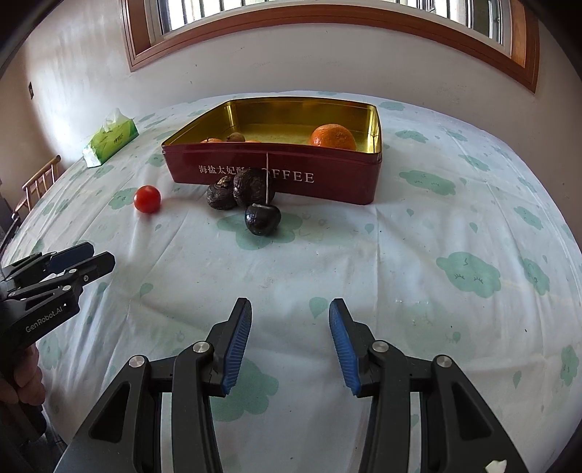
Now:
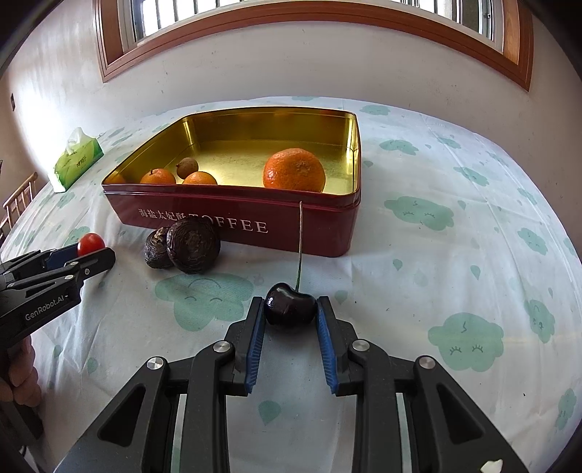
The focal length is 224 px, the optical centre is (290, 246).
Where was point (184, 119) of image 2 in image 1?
[227, 103]
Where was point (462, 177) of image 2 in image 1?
[465, 162]
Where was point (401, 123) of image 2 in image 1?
[414, 117]
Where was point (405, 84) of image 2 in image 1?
[418, 83]
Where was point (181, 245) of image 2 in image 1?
[247, 186]
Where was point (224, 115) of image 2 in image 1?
[262, 102]
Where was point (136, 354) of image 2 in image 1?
[196, 273]
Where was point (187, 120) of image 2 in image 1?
[230, 104]
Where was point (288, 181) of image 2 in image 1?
[331, 145]
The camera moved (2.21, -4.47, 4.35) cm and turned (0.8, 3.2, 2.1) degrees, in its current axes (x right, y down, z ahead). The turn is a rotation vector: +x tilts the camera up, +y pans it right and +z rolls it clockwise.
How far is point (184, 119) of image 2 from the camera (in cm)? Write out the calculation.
Match in image 1: (227, 103)
Lens distortion: too large to triangulate
Depth: about 25.5 cm
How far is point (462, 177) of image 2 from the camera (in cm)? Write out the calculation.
Match in image 1: (465, 162)
Lens distortion: too large to triangulate
Depth: about 22.6 cm
